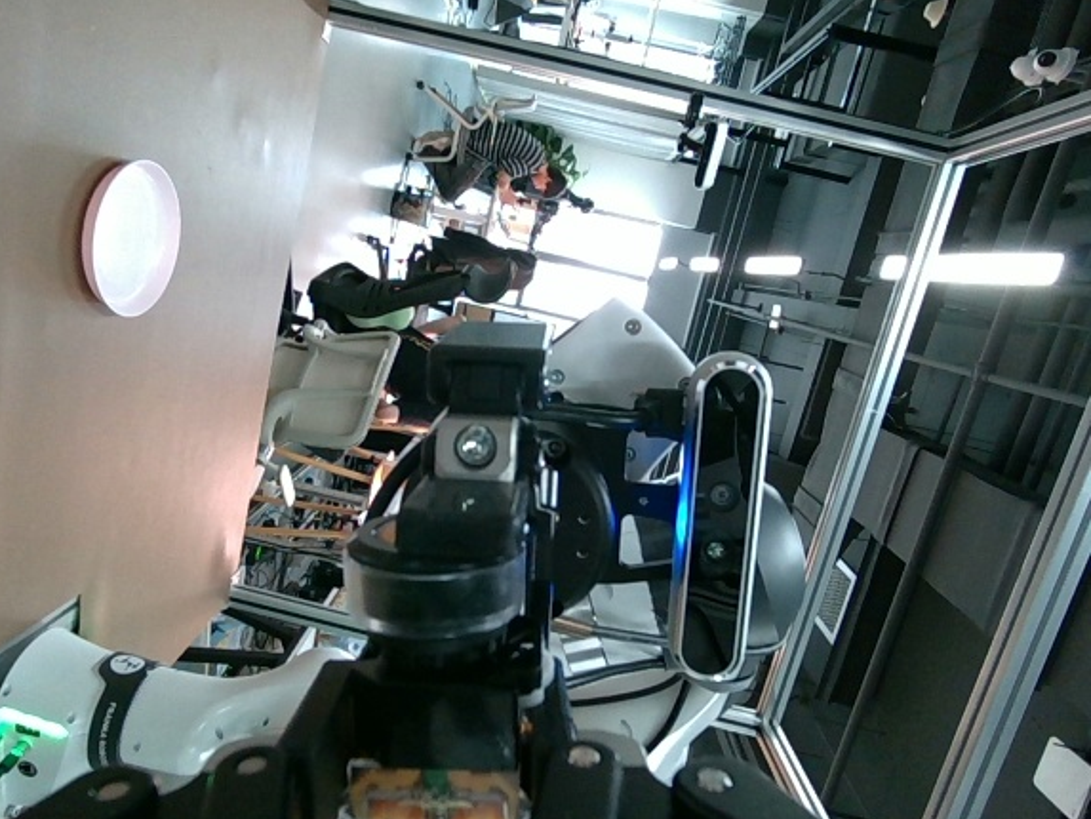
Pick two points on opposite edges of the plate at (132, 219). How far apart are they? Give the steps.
Physical span ≈ 18.3 cm
Edge pixels: (131, 162), (131, 315)
Span in the image = 315 − 162 = 153 px
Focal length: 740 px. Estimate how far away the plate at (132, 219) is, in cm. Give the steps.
Distance from the camera = focal length × physical span / span in the image = 740 × 18.3 / 153 = 88.5 cm
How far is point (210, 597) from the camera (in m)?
1.464
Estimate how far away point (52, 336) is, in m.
0.786
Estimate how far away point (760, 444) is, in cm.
26.0
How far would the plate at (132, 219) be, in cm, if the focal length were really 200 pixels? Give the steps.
Distance from the camera = focal length × physical span / span in the image = 200 × 18.3 / 153 = 23.9 cm
